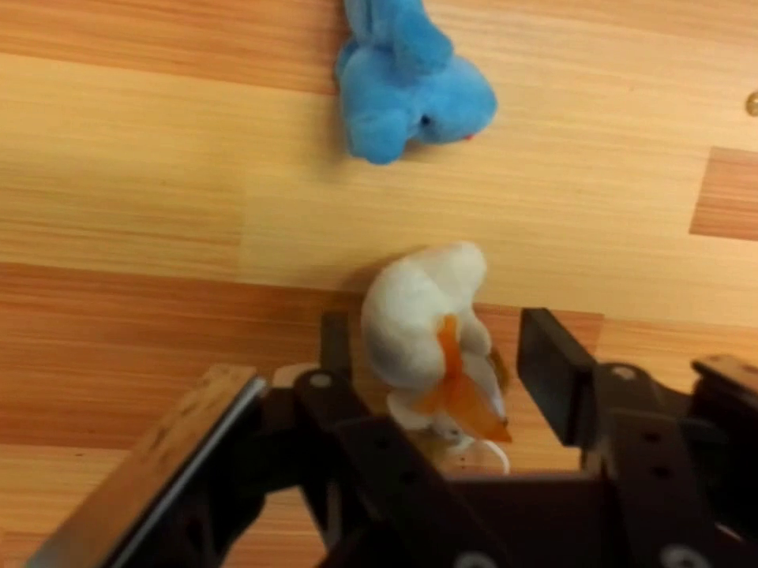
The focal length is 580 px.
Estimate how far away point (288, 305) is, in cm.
20.2
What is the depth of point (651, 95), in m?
0.196
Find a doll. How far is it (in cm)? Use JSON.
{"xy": [407, 315], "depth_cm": 17.3}
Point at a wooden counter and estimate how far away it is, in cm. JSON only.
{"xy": [80, 213], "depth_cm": 18.7}
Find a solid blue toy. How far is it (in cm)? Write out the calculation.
Position in the image: (412, 86)
Endpoints: (338, 85), (477, 69)
Size in the image = √((477 - 338)² + (85 - 69)²) = 140 px
Real size ≈ 3.8 cm
Depth = focal length × real size / size in the image = 580 × 3.8 / 140 = 15.7 cm
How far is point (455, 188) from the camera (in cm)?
19.7
